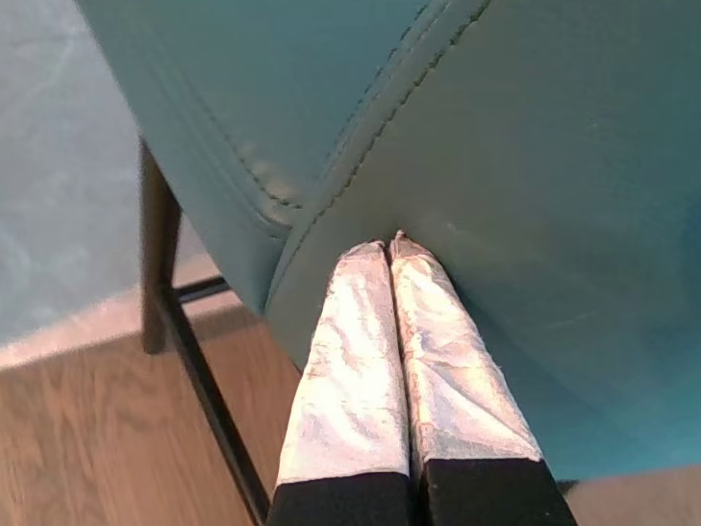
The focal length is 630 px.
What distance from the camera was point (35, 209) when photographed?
35.82 inches

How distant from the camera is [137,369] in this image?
79.0 cm

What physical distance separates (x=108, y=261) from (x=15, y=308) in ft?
0.440

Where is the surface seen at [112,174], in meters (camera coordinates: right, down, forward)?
(-0.368, -0.136, 0.969)

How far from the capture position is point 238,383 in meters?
0.804

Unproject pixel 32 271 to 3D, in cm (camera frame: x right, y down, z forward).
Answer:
(-43.7, 1.2, 84.9)

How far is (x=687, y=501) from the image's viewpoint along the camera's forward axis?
806mm

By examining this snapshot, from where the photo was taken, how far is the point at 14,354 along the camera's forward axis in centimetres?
77.7

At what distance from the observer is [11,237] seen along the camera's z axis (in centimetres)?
87.7

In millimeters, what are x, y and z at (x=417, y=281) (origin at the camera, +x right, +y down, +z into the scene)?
(12, 3, 112)

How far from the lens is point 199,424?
0.762 metres

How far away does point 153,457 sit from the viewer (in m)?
0.732

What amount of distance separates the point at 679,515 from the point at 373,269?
86.0 cm

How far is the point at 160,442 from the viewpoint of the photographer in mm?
744

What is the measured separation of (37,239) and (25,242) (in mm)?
16

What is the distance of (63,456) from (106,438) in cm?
5.0

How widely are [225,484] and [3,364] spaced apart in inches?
12.55
